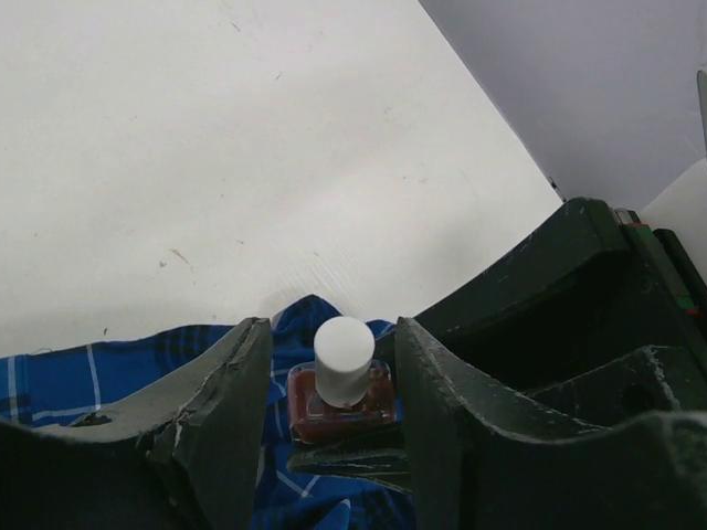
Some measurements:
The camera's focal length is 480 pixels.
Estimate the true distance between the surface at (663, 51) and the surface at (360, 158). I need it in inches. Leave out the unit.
15.1
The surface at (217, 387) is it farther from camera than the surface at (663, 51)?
No.
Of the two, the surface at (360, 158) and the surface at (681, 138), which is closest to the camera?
surface at (360, 158)
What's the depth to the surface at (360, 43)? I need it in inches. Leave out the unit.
22.9
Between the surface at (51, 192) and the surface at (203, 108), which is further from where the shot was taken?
surface at (203, 108)
